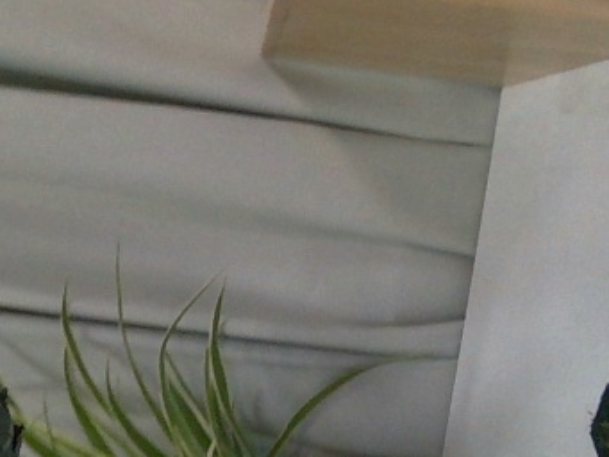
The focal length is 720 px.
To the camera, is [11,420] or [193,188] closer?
[11,420]

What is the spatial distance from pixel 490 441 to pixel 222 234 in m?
0.267

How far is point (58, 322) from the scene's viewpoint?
0.567m

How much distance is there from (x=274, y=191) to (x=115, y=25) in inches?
7.27

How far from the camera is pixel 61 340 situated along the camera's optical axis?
0.567 meters

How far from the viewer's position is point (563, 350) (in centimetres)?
47.4

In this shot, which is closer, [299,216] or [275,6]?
[275,6]

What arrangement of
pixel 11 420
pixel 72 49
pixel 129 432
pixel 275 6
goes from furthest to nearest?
1. pixel 72 49
2. pixel 129 432
3. pixel 275 6
4. pixel 11 420

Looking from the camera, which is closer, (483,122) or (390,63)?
(390,63)

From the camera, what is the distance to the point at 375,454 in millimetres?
630

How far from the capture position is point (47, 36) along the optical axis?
1.816 feet

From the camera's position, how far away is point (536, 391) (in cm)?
49.8

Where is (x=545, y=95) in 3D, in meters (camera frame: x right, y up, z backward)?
(0.177, 0.098, -0.555)

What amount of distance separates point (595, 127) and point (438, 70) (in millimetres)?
144

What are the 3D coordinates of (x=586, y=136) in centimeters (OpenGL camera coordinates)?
(18.2, 5.9, -48.8)

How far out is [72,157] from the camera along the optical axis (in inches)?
21.73

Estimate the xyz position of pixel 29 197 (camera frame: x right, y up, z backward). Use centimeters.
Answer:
(-22.2, 2.6, -55.7)

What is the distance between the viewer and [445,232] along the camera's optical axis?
0.632 m

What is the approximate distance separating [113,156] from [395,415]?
0.329 meters

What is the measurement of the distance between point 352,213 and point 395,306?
0.305 feet

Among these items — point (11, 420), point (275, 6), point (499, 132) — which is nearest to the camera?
point (11, 420)

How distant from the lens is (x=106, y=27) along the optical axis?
1.852 ft

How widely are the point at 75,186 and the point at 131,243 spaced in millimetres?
65
